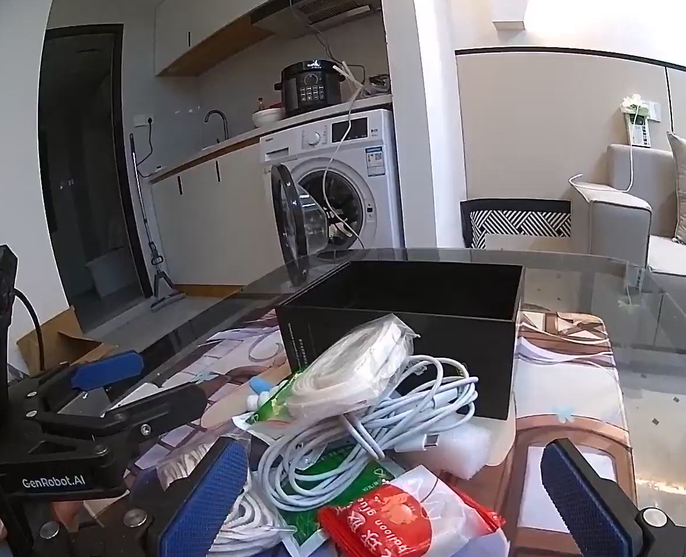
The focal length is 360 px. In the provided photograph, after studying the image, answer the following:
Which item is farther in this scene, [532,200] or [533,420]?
[532,200]

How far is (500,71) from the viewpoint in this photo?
1.39 m

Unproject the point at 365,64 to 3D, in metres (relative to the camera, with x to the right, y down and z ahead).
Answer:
(0.064, -1.044, 1.505)

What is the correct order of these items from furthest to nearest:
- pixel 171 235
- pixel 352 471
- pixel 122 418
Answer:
pixel 171 235, pixel 352 471, pixel 122 418

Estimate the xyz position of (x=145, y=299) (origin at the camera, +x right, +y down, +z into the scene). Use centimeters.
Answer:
(-140.4, 8.4, 225.8)

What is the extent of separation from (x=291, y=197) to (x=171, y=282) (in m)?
1.65

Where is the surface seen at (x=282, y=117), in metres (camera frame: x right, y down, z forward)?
(-0.300, -0.767, 1.559)

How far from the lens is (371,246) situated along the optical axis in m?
1.38

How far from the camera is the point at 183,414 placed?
15.3 centimetres

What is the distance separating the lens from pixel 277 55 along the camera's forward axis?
1.97m

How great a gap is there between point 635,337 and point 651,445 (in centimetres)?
17.9

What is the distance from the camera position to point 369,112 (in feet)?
4.01

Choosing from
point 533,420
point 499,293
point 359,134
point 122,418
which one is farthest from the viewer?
point 359,134

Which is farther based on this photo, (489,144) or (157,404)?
(489,144)

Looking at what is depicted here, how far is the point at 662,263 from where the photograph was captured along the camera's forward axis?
0.72 metres

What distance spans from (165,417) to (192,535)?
0.298 feet

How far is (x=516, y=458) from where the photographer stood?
172mm

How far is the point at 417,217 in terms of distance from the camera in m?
1.30

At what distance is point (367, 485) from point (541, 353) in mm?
202

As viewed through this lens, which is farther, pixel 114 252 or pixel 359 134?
pixel 114 252

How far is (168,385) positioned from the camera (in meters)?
0.33

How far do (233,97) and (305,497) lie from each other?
2631mm

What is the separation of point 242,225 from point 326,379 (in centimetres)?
180.8
